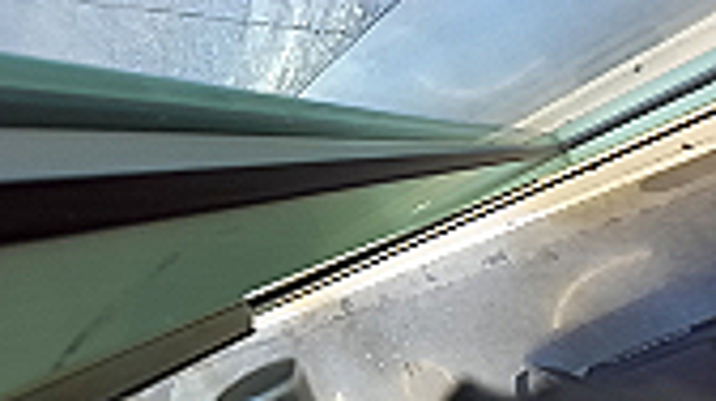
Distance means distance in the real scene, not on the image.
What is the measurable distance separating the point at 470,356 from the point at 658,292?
0.484 m

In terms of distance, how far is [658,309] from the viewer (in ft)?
2.792

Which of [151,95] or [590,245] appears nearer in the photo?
[151,95]

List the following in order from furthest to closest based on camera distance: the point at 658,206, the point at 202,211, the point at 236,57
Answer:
1. the point at 236,57
2. the point at 658,206
3. the point at 202,211

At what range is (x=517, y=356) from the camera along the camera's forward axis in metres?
1.024

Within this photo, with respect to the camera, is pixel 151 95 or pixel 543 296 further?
pixel 543 296

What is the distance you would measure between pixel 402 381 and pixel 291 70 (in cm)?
101.7

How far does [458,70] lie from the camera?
0.936 meters

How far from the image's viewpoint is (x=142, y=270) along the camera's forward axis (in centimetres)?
14.0

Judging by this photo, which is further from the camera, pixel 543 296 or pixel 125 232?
pixel 543 296

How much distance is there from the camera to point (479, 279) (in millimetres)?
1059

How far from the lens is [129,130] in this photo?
14.2cm

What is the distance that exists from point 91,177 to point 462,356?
115.6 cm

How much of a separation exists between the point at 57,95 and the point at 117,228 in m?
0.048

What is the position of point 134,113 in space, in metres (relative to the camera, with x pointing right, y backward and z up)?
(-0.083, -0.144, 0.033)

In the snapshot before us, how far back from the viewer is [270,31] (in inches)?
43.45

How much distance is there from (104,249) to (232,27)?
119.0cm

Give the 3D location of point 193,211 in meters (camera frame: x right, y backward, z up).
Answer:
(-0.061, -0.145, -0.004)

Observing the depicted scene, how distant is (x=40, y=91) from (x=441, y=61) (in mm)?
933

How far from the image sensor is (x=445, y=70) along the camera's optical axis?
0.948 metres

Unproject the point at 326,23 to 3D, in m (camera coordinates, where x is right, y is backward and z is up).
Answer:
(-0.081, -1.016, 0.467)

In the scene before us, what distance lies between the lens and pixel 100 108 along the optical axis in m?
0.135

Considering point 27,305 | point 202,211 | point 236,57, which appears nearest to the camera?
point 27,305
